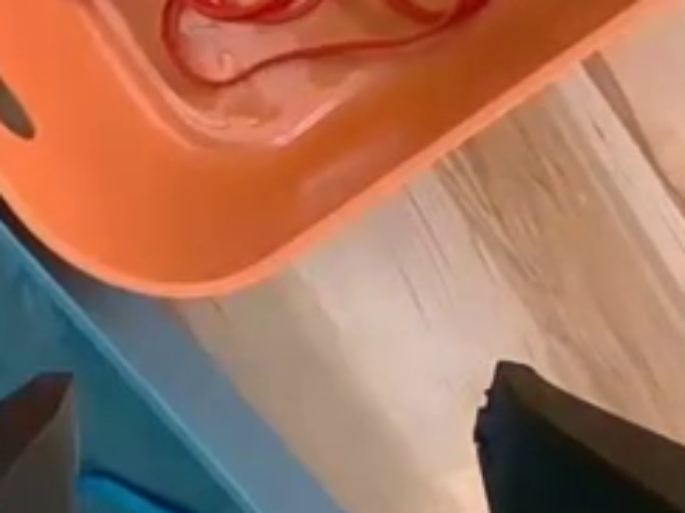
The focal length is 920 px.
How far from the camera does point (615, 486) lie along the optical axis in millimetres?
81

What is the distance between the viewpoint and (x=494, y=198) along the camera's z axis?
9.60 inches

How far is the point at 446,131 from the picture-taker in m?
0.163

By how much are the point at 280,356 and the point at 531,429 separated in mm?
163

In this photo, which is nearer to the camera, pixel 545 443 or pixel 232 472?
pixel 545 443

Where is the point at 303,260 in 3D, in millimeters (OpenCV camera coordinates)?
(-11, 1, 248)

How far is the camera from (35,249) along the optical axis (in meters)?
0.174

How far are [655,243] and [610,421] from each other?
0.159 m

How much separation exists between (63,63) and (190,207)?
1.97 inches

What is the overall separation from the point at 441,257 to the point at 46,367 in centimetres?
11.3

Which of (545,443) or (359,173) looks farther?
(359,173)

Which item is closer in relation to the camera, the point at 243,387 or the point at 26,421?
the point at 26,421

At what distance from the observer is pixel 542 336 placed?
0.250m

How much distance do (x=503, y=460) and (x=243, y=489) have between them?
0.090m

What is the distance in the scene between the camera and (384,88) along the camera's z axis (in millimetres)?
234

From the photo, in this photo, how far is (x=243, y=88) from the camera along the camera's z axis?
237mm

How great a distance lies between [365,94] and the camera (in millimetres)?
235

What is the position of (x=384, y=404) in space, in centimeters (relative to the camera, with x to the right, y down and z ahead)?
(1.1, 4.0, 25.5)

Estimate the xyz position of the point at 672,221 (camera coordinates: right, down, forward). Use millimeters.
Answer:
(81, -9, 244)

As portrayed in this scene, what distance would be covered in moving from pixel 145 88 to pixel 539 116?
10.1 centimetres

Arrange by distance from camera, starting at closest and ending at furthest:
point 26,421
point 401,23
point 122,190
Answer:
point 26,421
point 122,190
point 401,23

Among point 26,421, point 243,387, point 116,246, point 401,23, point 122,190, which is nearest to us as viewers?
point 26,421

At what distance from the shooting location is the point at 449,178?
24.3cm
